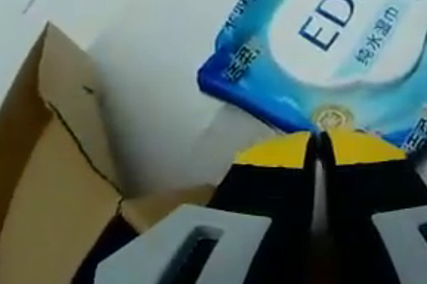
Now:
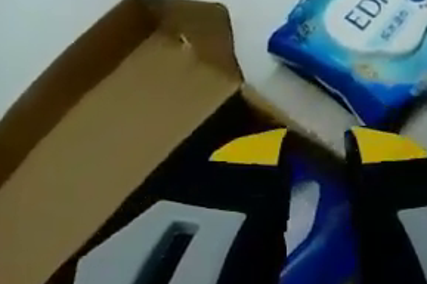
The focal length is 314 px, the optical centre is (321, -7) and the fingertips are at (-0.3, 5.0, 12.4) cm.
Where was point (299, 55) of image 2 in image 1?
[238, 100]
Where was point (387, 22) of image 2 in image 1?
[366, 32]
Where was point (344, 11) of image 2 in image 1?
[298, 20]
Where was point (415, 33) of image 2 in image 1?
[411, 43]
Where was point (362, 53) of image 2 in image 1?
[328, 90]
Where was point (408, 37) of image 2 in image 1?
[399, 52]
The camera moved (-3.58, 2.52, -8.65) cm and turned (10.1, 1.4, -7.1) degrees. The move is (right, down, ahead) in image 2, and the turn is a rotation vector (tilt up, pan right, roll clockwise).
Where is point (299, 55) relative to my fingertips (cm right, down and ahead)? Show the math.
In image 1: (238, 100)
Lens distortion: large, but it has little effect on this depth
With the camera's turn undone = (238, 100) rotated by (-10.1, -1.4, 7.1) degrees = (206, 154)
Disparity in y = 154 − 55 = 99 px
Pixels from centre = 154 − (-7) = 161 px
Depth = (focal length × move down − pixels from centre × move ahead) / disparity = (314 × 2.52 − 161 × (-8.65)) / 99 = (791.28 − (-1392.65)) / 99 = 2183.93 / 99 = 22.1 cm
Right of the camera = (x − centre x) × depth / focal length = (299 − 321) × 22.1 / 314 = -1.5 cm
Down from the camera = (y − centre y) × depth / focal length = (55 − (-7)) × 22.1 / 314 = 4.4 cm
From the fingertips = (right, down, depth) − fingertips = (-1.5, 4.4, 22.1) − (-0.3, 5.0, 12.4) = (-1.2, -0.6, 9.7) cm
Between the fingers? no
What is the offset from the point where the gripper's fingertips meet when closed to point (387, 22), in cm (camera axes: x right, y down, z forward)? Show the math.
In image 1: (366, 32)
Lens distortion: small
With the camera's turn undone = (366, 32) rotated by (-10.1, -1.4, 7.1) degrees = (351, 95)
Disparity in y = 95 − 22 = 73 px
Pixels from centre = 95 − (-7) = 102 px
Depth = (focal length × move down − pixels from centre × move ahead) / disparity = (314 × 2.52 − 102 × (-8.65)) / 73 = (791.28 − (-882.3)) / 73 = 1673.58 / 73 = 22.9 cm
Right of the camera = (x − centre x) × depth / focal length = (387 − 321) × 22.9 / 314 = 4.8 cm
Down from the camera = (y − centre y) × depth / focal length = (22 − (-7)) × 22.9 / 314 = 2.1 cm
From the fingertips = (right, down, depth) − fingertips = (4.8, 2.1, 22.9) − (-0.3, 5.0, 12.4) = (5.1, -2.9, 10.5) cm
Between the fingers? no
